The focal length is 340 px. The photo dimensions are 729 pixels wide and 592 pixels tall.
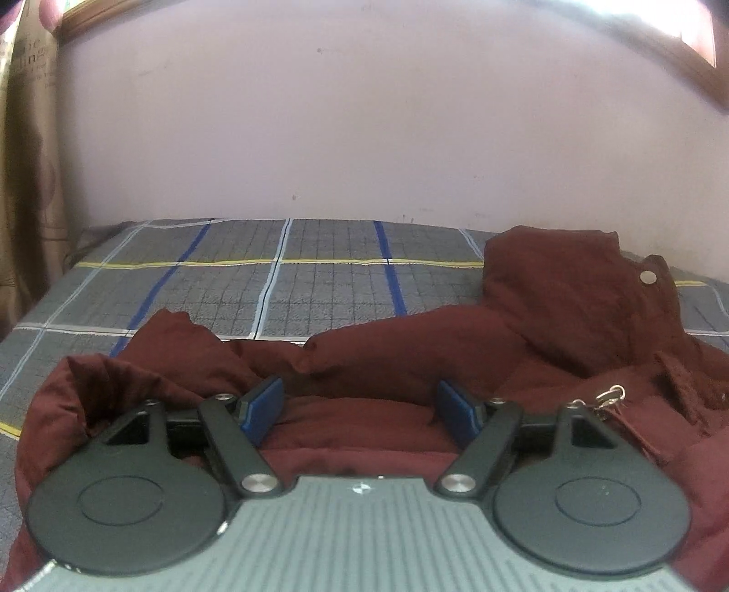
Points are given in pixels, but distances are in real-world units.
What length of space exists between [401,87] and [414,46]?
5.8 cm

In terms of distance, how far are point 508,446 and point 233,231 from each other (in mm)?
382

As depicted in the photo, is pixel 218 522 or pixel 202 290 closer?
pixel 218 522

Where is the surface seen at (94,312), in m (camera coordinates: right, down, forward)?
(-0.254, 0.004, 0.239)

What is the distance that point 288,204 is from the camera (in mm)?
412

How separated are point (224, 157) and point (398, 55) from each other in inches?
9.79

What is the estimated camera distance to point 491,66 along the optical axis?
0.310 metres

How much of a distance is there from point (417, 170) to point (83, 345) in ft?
1.323

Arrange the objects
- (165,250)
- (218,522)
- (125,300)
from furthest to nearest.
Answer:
(165,250), (125,300), (218,522)

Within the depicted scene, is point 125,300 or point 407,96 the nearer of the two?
point 125,300

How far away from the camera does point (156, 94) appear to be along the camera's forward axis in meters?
0.314

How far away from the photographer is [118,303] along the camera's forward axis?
0.830ft

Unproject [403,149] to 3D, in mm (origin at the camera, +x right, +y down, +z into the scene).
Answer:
(45, -192, 375)

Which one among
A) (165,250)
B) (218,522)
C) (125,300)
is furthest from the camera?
(165,250)

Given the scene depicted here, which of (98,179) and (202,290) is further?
(98,179)

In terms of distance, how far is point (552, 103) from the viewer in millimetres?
327

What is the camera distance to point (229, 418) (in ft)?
0.284

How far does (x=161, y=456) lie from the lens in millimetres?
62

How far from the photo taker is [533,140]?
359mm

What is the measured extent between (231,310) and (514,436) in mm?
227

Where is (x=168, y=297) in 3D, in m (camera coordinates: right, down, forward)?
(-0.176, -0.009, 0.265)

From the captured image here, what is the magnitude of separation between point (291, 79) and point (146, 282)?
280 millimetres

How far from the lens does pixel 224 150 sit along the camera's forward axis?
1.209 ft
